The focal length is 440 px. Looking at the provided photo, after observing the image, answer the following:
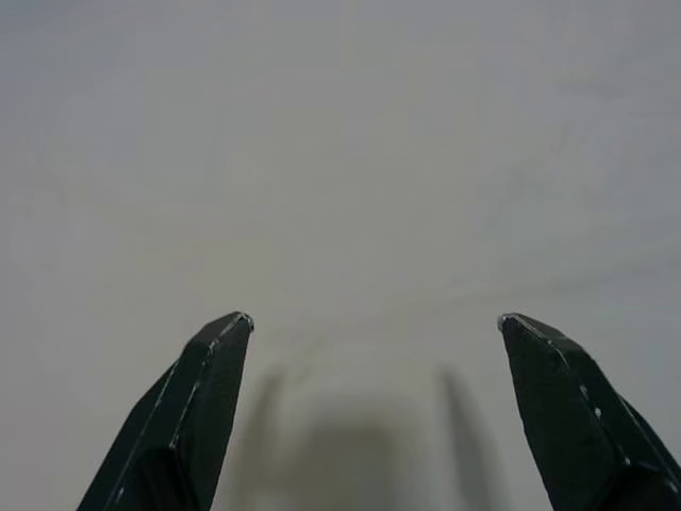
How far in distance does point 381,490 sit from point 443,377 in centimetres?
3.9

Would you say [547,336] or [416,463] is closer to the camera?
[547,336]

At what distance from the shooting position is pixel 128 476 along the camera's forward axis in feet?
0.200

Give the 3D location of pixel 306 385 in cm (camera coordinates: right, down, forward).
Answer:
(-1.2, 4.4, 14.4)

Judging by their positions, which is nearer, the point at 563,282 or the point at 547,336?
the point at 547,336

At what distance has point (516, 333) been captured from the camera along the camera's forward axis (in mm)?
101

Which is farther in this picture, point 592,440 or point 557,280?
point 557,280

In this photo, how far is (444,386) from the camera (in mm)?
140

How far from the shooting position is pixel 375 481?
0.130 m

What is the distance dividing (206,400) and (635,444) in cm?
7.0

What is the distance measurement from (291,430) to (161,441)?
0.080 m

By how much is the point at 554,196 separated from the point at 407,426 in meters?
0.107

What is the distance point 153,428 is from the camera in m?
0.068

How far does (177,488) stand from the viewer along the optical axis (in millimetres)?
67

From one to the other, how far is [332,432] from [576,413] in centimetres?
8.2

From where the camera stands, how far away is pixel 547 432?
0.084 metres

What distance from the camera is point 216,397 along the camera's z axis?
0.276 feet

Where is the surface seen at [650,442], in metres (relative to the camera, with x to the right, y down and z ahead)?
(0.046, 0.028, 0.065)

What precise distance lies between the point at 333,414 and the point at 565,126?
0.160m

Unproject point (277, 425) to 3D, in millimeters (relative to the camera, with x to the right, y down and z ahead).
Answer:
(-21, 55, 140)

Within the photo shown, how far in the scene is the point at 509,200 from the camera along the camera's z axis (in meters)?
0.174
